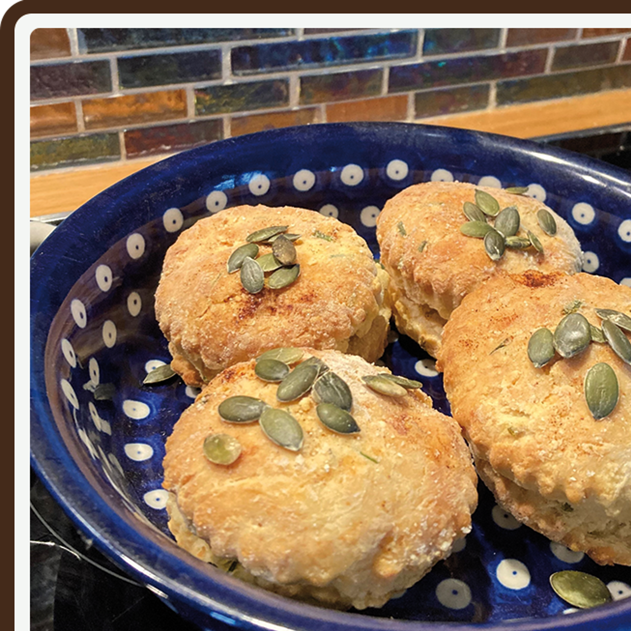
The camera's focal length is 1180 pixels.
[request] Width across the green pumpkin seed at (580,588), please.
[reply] 0.009m.
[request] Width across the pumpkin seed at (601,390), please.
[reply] 0.008m.
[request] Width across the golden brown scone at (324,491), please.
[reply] 0.068m.
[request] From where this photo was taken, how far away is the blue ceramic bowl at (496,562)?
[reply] 0.294m.
